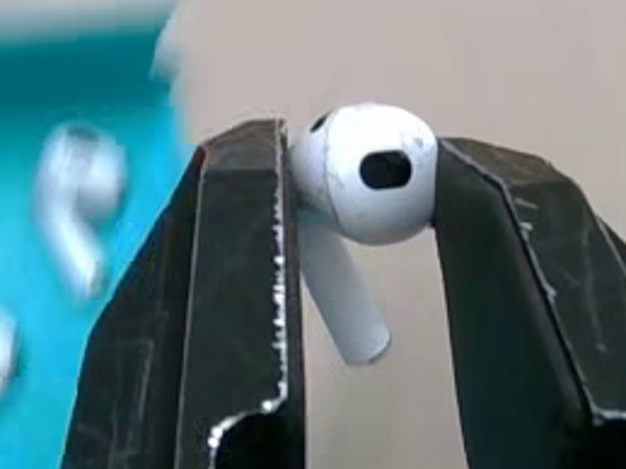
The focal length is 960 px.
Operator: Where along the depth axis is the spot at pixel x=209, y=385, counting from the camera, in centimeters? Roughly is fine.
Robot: 6 cm
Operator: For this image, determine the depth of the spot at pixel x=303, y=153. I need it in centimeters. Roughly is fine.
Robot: 10 cm
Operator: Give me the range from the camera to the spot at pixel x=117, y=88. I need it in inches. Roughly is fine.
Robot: 8 in
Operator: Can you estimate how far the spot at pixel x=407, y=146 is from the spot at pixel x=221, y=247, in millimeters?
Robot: 31 mm
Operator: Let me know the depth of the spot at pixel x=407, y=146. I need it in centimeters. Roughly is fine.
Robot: 10 cm
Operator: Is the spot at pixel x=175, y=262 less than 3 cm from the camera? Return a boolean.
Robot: False
